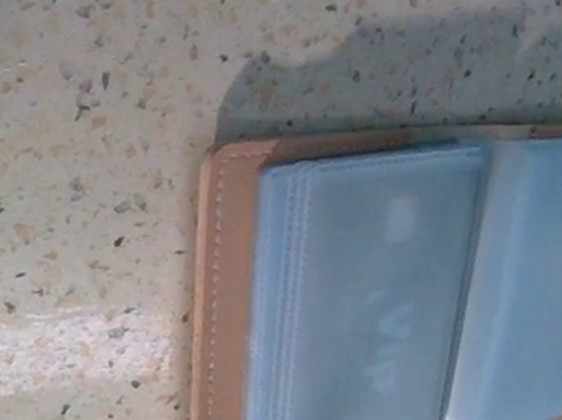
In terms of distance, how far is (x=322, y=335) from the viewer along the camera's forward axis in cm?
17.0

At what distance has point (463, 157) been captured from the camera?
180 millimetres

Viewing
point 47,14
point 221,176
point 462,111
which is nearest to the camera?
point 47,14

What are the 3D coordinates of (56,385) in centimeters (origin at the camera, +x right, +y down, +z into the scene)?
(-4.6, 3.6, 14.4)

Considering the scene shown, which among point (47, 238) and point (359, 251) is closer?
point (47, 238)

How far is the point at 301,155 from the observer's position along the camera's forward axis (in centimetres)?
15.9

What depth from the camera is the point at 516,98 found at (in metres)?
0.21

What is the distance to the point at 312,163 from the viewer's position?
157mm

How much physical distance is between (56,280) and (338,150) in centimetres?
6.8

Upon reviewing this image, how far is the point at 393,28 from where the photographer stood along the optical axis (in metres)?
0.17

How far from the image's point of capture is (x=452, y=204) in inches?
7.16

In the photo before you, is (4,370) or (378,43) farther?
(378,43)

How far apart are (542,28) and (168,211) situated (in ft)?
0.39

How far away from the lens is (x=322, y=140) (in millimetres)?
166

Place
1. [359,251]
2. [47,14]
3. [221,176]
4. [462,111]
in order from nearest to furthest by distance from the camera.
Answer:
[47,14] → [221,176] → [359,251] → [462,111]

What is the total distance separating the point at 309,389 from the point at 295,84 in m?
0.07

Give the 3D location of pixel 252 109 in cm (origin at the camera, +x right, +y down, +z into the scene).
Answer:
(-0.6, -2.1, 15.5)

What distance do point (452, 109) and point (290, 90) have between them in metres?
0.05

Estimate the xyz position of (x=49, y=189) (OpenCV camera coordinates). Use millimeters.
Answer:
(-43, -4, 133)

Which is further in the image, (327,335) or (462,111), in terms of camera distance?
(462,111)

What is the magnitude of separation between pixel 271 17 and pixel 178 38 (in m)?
0.02

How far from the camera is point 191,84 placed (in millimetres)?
145

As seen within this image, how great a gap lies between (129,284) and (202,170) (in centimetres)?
2.8
